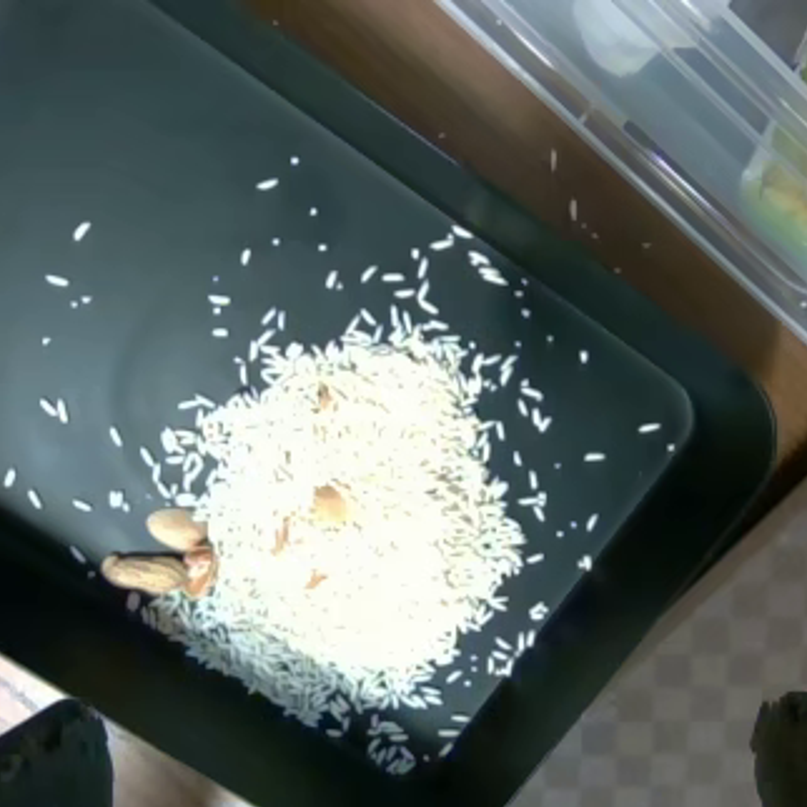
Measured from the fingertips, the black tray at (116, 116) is 22 centimetres away.
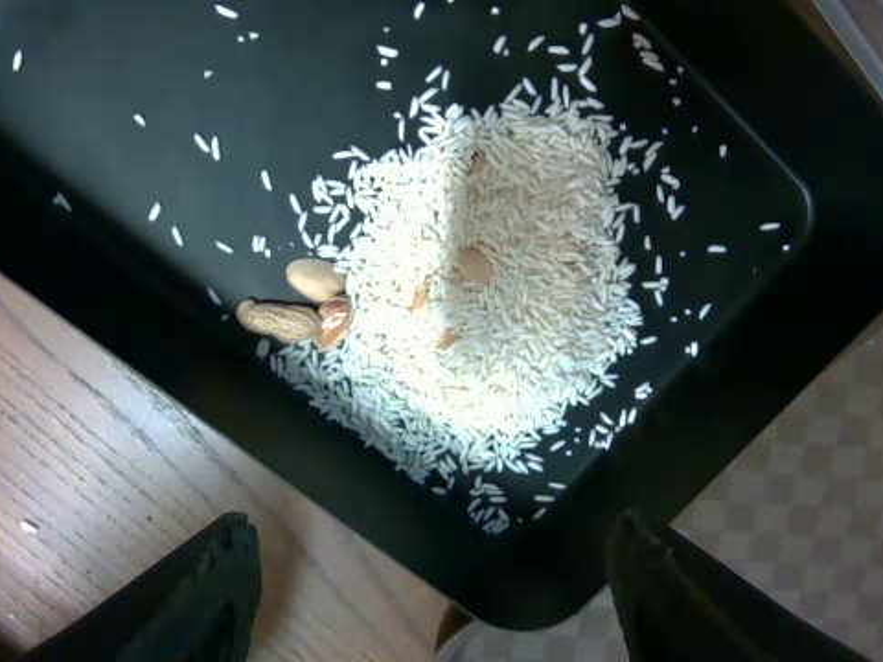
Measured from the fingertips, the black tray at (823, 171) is 18 centimetres away.
